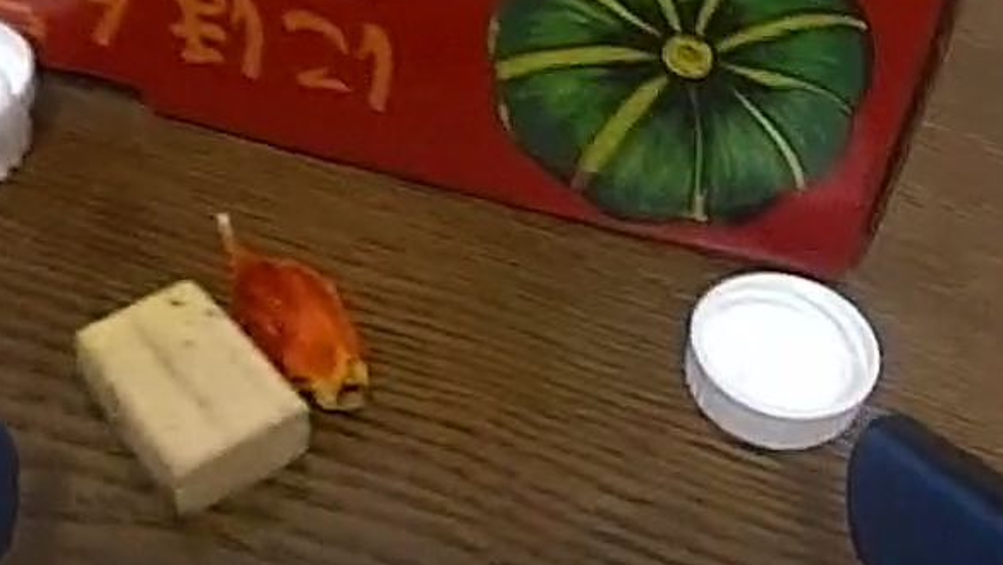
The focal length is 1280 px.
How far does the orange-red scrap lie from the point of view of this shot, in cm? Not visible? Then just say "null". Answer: ~18.4 cm
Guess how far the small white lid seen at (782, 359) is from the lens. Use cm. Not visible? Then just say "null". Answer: ~18.7 cm
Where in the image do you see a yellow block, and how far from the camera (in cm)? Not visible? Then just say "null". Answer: (194, 419), 16.9 cm
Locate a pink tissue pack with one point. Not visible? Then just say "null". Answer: null
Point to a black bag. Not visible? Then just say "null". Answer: null
